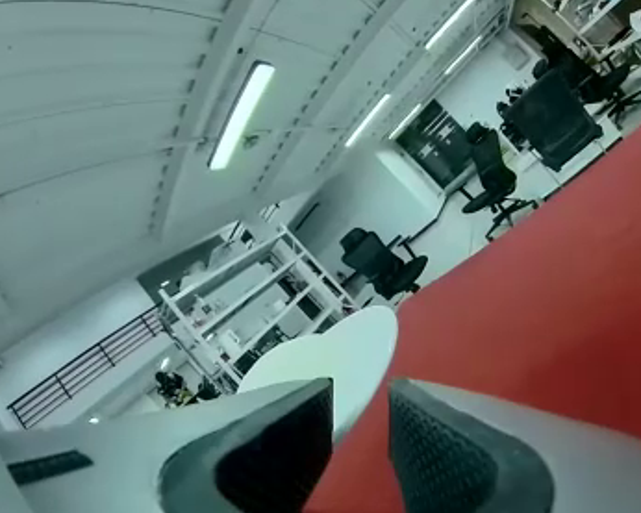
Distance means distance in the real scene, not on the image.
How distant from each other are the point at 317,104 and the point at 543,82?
2.735 m

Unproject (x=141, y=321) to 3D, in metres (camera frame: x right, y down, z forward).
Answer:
(-5.164, 1.869, 7.443)

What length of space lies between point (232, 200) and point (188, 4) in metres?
3.006

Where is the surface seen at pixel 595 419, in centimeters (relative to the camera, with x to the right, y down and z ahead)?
(18.6, 11.8, 12.4)

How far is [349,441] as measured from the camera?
38.2 cm

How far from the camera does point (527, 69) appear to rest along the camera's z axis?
340.9 centimetres

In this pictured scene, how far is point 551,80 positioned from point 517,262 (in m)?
1.740

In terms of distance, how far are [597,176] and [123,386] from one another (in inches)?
374.42

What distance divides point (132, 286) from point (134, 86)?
7.784 metres

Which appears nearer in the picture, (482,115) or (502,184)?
(502,184)

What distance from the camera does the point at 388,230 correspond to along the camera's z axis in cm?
481.6

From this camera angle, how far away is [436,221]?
176.58 inches

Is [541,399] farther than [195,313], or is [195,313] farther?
[195,313]

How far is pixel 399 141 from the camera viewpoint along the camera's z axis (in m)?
4.679

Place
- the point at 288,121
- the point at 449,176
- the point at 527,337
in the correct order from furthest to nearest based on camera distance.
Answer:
1. the point at 449,176
2. the point at 288,121
3. the point at 527,337

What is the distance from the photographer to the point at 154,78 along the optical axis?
1651 millimetres

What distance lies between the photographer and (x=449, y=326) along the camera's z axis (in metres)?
0.435

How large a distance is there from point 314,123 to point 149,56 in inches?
92.68

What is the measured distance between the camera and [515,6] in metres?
2.934

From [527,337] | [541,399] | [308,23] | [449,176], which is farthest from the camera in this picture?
[449,176]

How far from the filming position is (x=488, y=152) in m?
2.458

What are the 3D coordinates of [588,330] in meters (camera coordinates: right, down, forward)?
(0.242, 0.072, 0.186)

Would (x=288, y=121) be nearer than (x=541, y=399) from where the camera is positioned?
No
